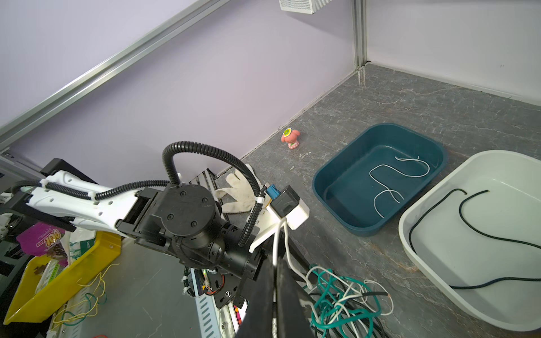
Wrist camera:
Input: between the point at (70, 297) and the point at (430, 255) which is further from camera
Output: the point at (70, 297)
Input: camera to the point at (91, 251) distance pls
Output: around 54.8 centimeters
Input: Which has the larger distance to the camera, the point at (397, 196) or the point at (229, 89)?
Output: the point at (229, 89)
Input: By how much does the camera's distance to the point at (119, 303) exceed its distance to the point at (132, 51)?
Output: around 8.2 centimeters
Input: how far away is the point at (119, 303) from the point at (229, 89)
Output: around 63.3 centimeters
